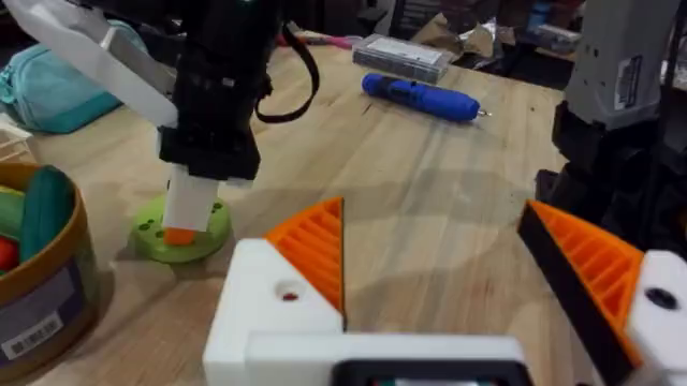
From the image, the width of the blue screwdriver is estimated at 45 millimeters.
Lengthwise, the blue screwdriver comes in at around 209 millimeters.
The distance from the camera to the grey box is 798 millimeters.
